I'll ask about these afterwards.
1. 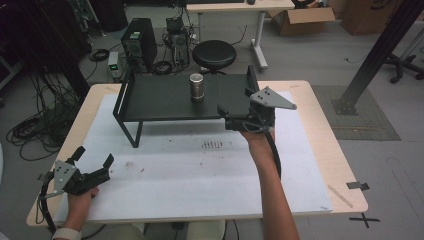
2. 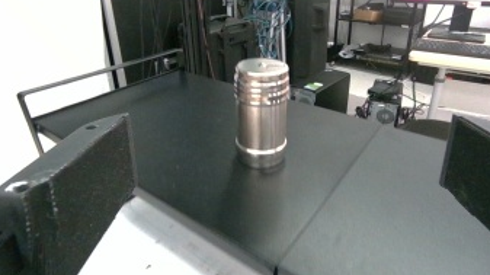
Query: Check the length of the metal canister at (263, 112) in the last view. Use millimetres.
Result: 87
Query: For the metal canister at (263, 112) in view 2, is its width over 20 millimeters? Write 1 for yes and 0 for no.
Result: 1
